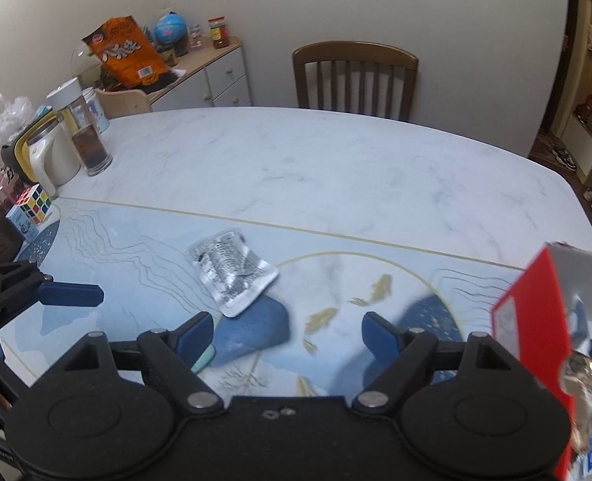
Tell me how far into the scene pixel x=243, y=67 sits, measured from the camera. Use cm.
103.6 cm or so.
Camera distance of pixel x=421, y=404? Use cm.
It's 4.9 cm away.
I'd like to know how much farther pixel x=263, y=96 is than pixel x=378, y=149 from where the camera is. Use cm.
About 73.0 cm further away.
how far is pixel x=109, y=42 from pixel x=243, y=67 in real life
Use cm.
Just about 64.8 cm.
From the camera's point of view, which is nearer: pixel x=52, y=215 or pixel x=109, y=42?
Pixel x=52, y=215, by the look of it.
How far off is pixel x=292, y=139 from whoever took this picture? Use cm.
Pixel x=292, y=139 sits about 45.9 cm away.
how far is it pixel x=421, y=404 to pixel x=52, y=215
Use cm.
About 61.3 cm, straight-line.
